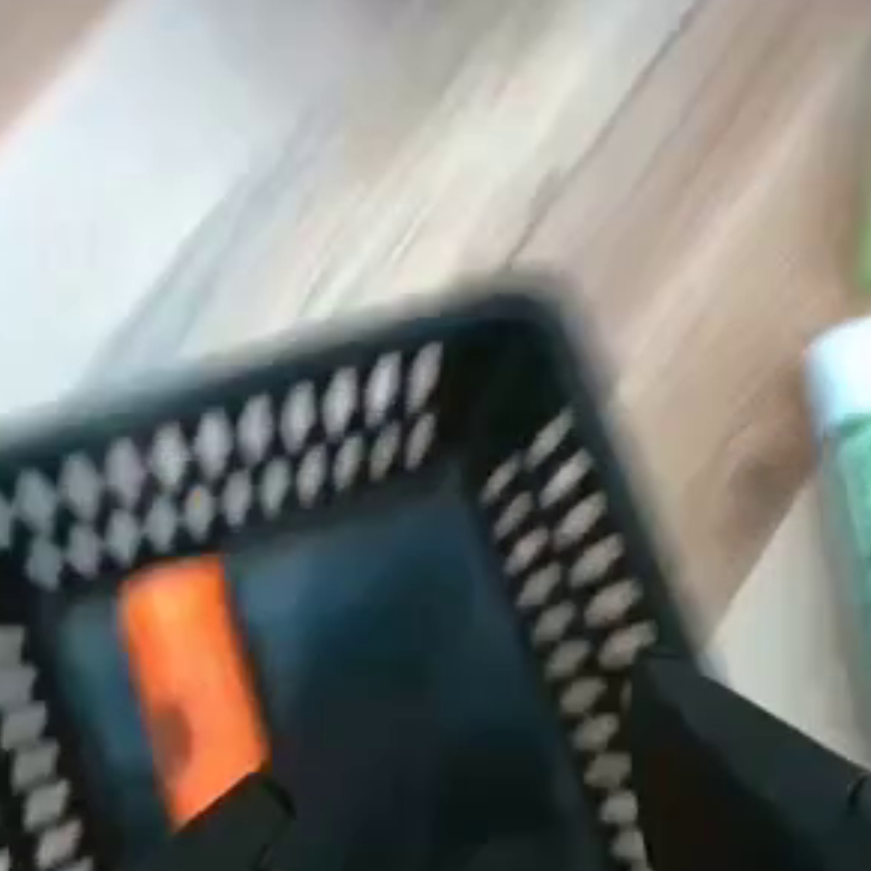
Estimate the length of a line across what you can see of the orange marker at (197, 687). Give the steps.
Actual span ≈ 1.9 cm
Endpoints: (141, 702), (249, 675)
Span in pixels = √((249 − 141)² + (702 − 675)²) = 111 px
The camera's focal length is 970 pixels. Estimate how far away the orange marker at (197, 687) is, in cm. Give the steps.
Distance from the camera = focal length × actual span ÷ span in pixels = 970 × 1.9 ÷ 111 = 16.6 cm
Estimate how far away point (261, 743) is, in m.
0.170
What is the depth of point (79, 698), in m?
0.178
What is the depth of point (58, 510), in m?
0.153
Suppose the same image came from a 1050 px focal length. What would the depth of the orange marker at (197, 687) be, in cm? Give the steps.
Distance from the camera = focal length × actual span ÷ span in pixels = 1050 × 1.9 ÷ 111 = 18.0 cm
